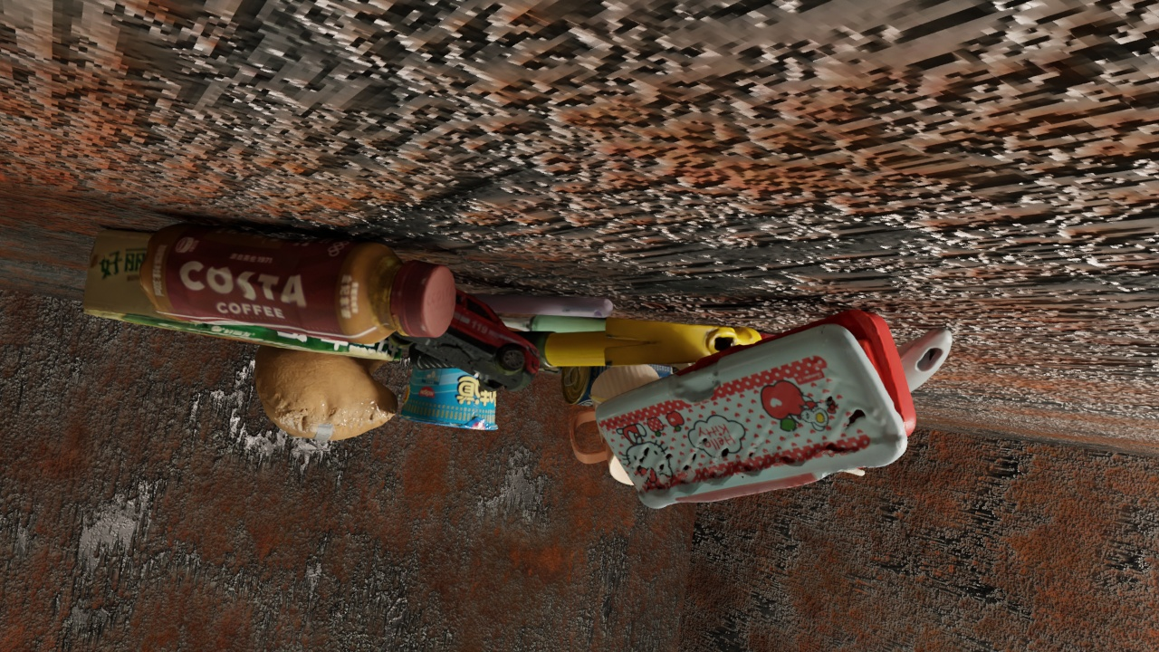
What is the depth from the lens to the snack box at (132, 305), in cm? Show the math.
Opposite edges: (83, 295), (404, 347)
True size across the view ≈ 25.8 cm
Size in the image = sqrt((404 - 83)^2 + (347 - 295)^2) = 325 px
Focal length ≈ 830 px
Distance = focal length * true size / size in the image = 830 * 25.8 / 325 = 65.9 cm
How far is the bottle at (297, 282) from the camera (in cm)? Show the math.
Opposite edges: (140, 270), (455, 302)
True size across the view ≈ 17.8 cm
Size in the image = sqrt((455 - 140)^2 + (302 - 270)^2) = 317 px
Distance = focal length * true size / size in the image = 830 * 17.8 / 317 = 46.6 cm
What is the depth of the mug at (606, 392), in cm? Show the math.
Opposite edges: (646, 364), (617, 481)
True size across the view ≈ 12.7 cm
Size in the image = sqrt((646 - 617)^2 + (481 - 364)^2) = 121 px
Distance = focal length * true size / size in the image = 830 * 12.7 / 121 = 87.1 cm
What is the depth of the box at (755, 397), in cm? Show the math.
Opposite edges: (622, 465), (904, 377)
True size across the view ≈ 17.3 cm
Size in the image = sqrt((904 - 622)^2 + (465 - 377)^2) = 295 px
Distance = focal length * true size / size in the image = 830 * 17.3 / 295 = 48.7 cm
